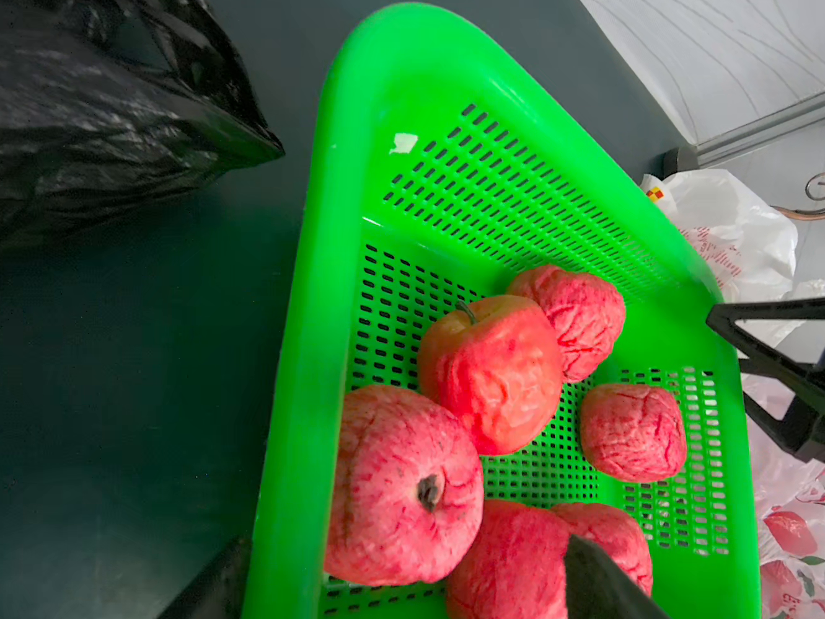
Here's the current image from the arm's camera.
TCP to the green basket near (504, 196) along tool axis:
14.9cm
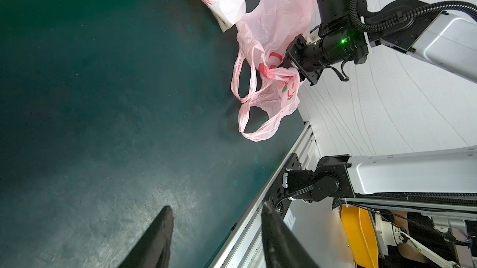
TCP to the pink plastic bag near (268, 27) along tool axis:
40.5cm
